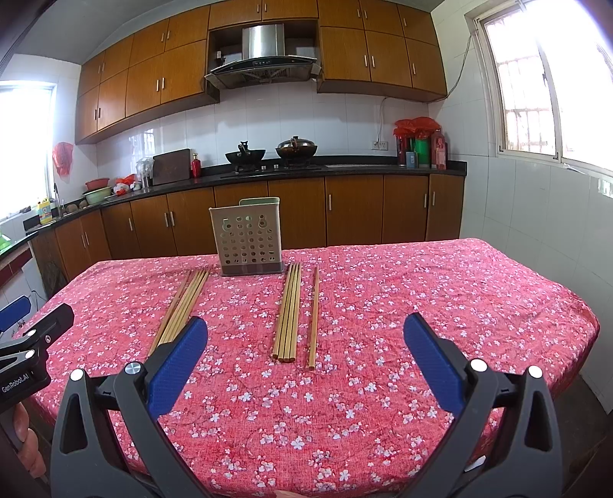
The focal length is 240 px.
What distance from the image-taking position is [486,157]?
1.252 m

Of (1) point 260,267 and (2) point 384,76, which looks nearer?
(1) point 260,267

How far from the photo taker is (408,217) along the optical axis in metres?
1.643

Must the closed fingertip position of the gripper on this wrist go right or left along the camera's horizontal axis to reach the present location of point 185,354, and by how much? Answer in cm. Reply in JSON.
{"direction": "left", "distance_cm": 5.3}

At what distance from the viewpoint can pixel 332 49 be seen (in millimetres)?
1334

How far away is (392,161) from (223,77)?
1672mm

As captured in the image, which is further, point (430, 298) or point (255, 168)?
point (255, 168)

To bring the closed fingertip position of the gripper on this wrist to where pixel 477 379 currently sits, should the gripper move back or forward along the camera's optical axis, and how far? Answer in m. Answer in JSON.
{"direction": "back", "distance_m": 0.076}

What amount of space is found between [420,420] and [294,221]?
150.2cm

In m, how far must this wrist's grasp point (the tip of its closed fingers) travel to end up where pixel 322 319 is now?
0.211

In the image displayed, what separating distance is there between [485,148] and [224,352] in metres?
1.911

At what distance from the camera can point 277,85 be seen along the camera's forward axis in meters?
1.735

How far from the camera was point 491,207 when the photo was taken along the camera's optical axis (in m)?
1.290

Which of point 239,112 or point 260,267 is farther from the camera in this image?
point 239,112

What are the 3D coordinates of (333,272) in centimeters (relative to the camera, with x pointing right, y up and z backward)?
(5.3, -4.6, -46.4)

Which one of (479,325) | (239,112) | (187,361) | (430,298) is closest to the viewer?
(187,361)

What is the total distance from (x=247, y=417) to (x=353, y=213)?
1.541 metres

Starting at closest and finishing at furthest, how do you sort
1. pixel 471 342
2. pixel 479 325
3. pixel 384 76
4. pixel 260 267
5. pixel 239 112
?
pixel 471 342 < pixel 479 325 < pixel 260 267 < pixel 384 76 < pixel 239 112

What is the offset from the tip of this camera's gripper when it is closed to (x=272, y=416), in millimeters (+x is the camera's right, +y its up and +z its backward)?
(-34, -125, -56)

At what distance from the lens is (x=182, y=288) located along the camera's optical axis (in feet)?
1.359

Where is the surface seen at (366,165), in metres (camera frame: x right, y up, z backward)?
(0.495, 0.692, -1.831)

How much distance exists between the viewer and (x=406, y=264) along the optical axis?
48.0cm

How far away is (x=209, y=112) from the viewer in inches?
69.82

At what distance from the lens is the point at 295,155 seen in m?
1.641

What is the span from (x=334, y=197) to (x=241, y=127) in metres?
1.099

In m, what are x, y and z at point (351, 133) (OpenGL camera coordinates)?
(0.409, 1.042, -1.930)

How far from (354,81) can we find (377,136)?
0.617 m
